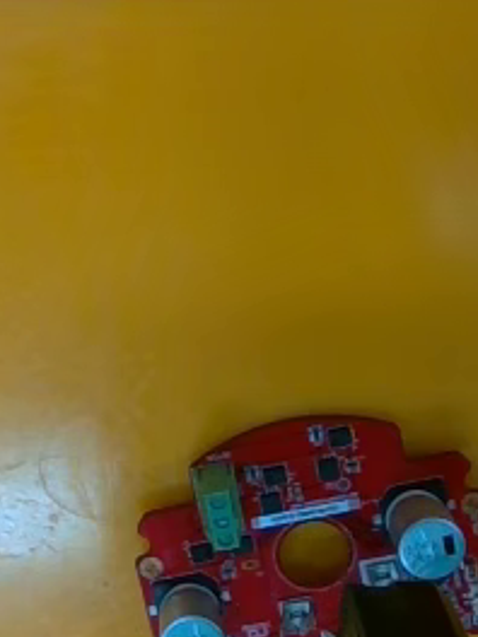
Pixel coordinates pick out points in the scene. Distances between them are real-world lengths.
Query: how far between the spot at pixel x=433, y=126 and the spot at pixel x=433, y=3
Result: 1 inch
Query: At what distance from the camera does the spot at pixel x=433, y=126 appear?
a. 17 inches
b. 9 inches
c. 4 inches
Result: b.
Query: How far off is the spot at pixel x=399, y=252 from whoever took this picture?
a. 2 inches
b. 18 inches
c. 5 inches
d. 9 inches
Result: d.
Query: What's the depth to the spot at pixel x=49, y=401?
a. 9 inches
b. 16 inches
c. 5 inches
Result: a.
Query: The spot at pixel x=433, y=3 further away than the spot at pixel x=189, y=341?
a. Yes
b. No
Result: b.
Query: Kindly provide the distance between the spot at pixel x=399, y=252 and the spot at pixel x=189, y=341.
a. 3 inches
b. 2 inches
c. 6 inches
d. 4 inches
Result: b.
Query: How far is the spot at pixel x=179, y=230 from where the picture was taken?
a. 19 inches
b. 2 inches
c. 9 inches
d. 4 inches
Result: c.
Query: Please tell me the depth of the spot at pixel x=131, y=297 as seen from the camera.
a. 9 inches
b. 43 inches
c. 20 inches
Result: a.
